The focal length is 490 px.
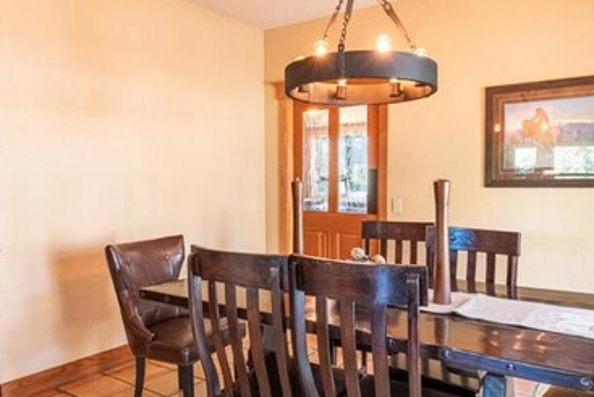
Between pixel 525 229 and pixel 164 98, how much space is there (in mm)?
2995

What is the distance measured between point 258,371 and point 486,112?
8.97 ft

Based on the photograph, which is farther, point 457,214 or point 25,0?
point 457,214

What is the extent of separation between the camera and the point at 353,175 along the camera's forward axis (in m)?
4.55

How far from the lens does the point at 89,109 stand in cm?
348

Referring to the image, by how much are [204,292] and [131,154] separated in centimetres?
170

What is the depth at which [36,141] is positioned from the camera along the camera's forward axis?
3.20 meters

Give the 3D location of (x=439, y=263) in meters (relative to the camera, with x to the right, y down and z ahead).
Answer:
(0.62, 0.28, 2.12)

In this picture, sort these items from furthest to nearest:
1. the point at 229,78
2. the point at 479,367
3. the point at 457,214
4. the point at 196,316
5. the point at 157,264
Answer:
the point at 229,78 > the point at 457,214 > the point at 157,264 > the point at 196,316 > the point at 479,367

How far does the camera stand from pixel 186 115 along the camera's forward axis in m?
4.20

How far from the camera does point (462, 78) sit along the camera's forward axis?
3.75 meters

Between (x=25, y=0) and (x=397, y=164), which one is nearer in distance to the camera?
(x=25, y=0)

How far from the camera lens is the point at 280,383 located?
1.92 m

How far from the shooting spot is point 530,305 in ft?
7.04

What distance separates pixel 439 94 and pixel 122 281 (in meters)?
2.72

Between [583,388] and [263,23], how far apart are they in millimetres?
4193

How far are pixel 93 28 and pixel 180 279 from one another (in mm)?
1891

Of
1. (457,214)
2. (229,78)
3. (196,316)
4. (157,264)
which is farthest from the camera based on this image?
(229,78)

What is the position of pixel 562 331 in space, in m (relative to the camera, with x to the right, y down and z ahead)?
(0.98, 0.49, 1.80)

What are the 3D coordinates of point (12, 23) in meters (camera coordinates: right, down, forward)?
(-1.76, -1.09, 3.03)

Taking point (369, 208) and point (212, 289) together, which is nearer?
point (212, 289)

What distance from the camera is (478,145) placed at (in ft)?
12.2

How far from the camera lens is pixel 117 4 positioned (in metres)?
3.59
